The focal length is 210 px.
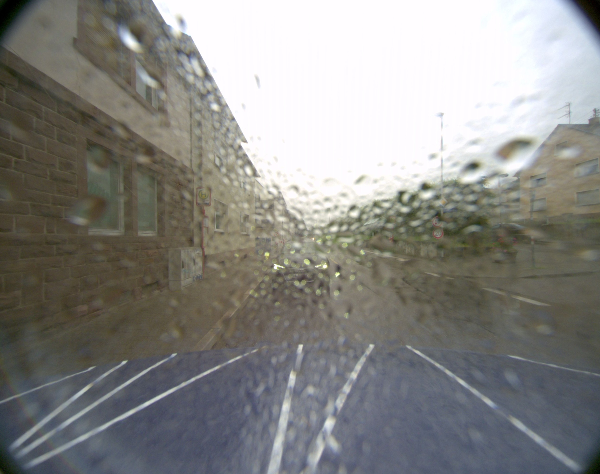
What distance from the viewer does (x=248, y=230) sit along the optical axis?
49.5ft

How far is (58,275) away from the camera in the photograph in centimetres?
310

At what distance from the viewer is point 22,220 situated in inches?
108

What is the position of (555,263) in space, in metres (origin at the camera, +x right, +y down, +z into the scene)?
(10.56, 1.00, 8.75)

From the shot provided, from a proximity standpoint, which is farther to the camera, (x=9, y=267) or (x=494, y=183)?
(x=494, y=183)

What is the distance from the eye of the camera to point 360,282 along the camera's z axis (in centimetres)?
738

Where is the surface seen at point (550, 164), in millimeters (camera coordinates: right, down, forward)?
(26289, -7893, 22251)

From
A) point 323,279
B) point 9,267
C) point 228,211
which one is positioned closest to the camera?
point 9,267

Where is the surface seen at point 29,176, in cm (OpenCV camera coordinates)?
(-362, -84, 281)

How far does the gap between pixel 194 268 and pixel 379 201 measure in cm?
2440

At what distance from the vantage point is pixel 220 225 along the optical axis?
1059 centimetres

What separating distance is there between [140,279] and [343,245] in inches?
1071

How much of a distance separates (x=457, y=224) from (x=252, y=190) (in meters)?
13.8

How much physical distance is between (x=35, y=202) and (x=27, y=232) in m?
0.42

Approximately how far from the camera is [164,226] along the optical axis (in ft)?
18.6

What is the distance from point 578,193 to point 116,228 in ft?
113

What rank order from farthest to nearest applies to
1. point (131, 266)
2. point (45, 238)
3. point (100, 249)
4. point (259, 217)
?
point (259, 217) > point (131, 266) > point (100, 249) > point (45, 238)

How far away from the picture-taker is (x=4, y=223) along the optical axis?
257cm

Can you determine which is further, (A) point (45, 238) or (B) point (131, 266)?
(B) point (131, 266)

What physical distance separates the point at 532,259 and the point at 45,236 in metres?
15.8

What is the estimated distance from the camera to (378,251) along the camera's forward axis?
20.9 metres

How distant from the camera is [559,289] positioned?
5961 millimetres

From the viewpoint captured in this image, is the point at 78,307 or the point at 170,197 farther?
the point at 170,197
